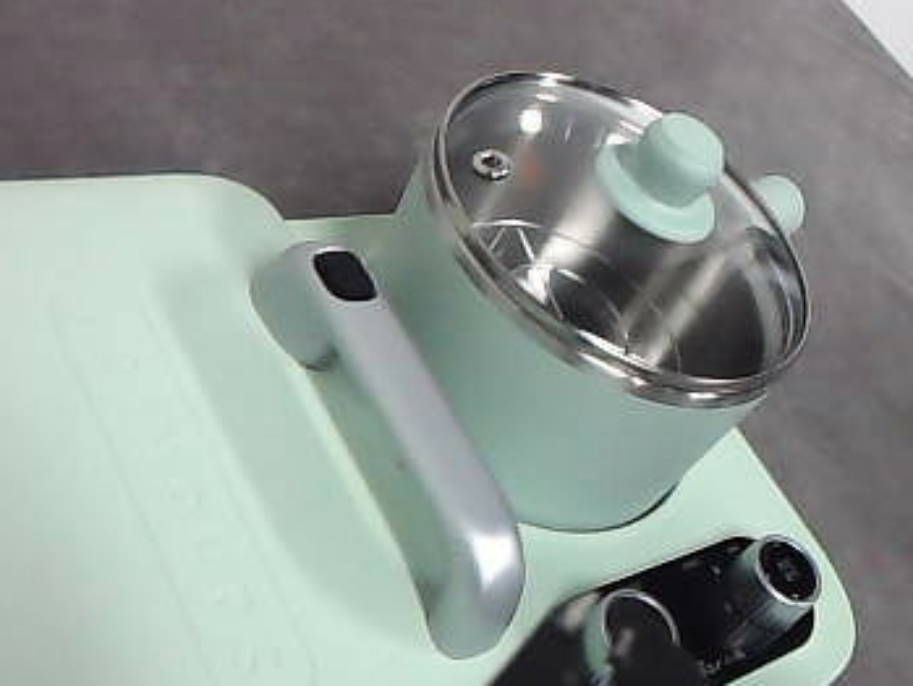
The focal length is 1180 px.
If the robot picked up the griddle cover at 58,564 and carried it over to the lid at 623,239, would it move up or down in the image?
A) down
B) up
Answer: B) up
Which way along the image's horizontal axis does the griddle cover at 58,564 need to go to meet the lid at 623,239? Choose left or right.
A) right
B) left
Answer: A) right
For a robot that picked up the small steamer at 555,446, which way would it carry it to reach the griddle cover at 58,564, left or right in the frame?
A) left
B) right
Answer: A) left
